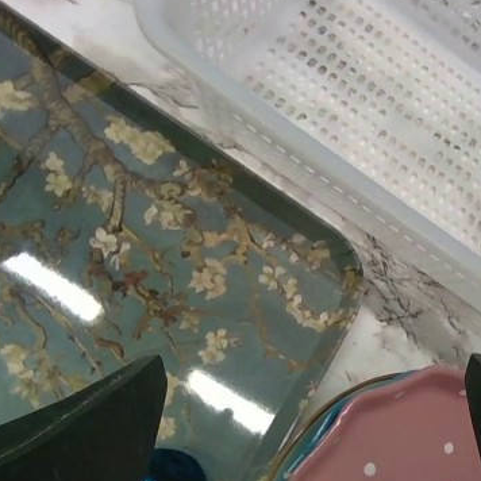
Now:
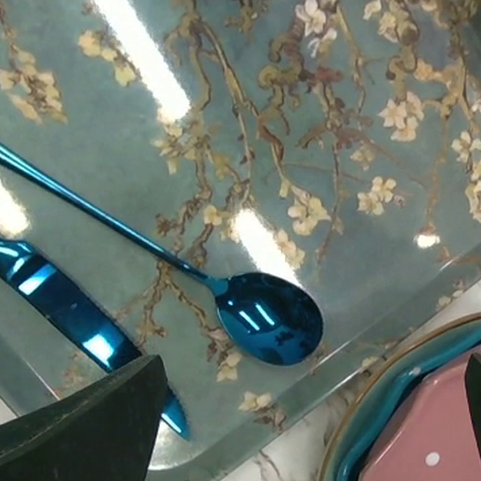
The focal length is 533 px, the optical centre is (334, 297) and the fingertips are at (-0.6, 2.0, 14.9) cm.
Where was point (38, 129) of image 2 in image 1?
out of view
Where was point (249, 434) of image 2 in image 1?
out of view
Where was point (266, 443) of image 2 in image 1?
out of view
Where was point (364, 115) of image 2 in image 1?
[177, 292]
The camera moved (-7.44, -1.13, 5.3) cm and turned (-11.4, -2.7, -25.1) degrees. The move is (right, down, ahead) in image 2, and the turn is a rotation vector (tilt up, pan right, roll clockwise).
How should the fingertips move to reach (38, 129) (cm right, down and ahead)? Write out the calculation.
In image 1: out of view, so can't triangulate
Depth by eye: about 23.1 cm
Right of the camera: about -13.0 cm
Down from the camera: about -7.4 cm
From the fingertips = (right, down, depth) - fingertips = (-13.0, -7.4, 23.1) - (-0.6, 2.0, 14.9) = (-12.4, -9.4, 8.2) cm
Between the fingers? no
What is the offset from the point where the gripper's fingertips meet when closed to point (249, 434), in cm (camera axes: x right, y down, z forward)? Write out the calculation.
In image 1: out of view, so can't triangulate
Depth by eye: about 26.6 cm
Right of the camera = (x - centre x) * depth / focal length = (249 - 334) * 26.6 / 533 = -4.2 cm
Down from the camera = (y - centre y) * depth / focal length = (434 - 297) * 26.6 / 533 = 6.8 cm
From the fingertips = (right, down, depth) - fingertips = (-4.2, 6.8, 26.6) - (-0.6, 2.0, 14.9) = (-3.6, 4.8, 11.7) cm
Between the fingers? no
